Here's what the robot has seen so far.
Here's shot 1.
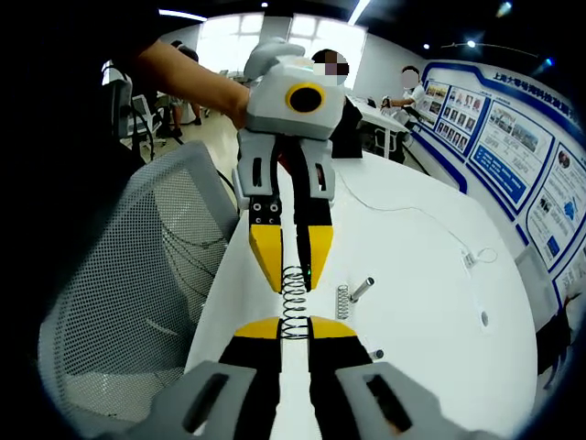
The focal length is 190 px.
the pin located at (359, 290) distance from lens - 25 cm
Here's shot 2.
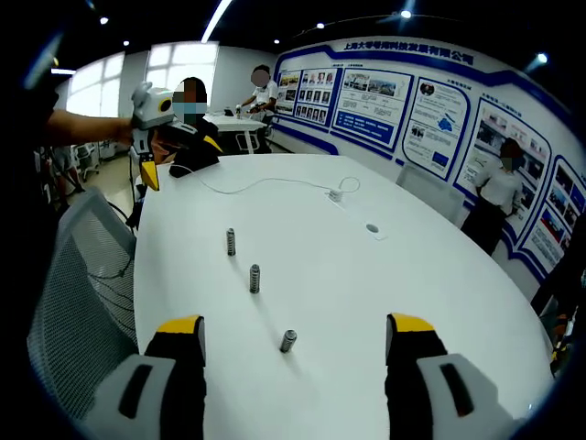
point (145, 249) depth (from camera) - 31 cm
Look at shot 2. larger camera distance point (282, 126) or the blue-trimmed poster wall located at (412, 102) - Point (282, 126)
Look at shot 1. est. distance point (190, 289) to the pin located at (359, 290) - 26 cm
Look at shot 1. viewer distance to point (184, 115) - 255 cm
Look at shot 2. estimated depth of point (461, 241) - 61 cm
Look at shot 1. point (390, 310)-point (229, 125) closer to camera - Point (390, 310)
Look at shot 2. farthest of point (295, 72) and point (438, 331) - Point (295, 72)
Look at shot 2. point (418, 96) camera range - 145 cm
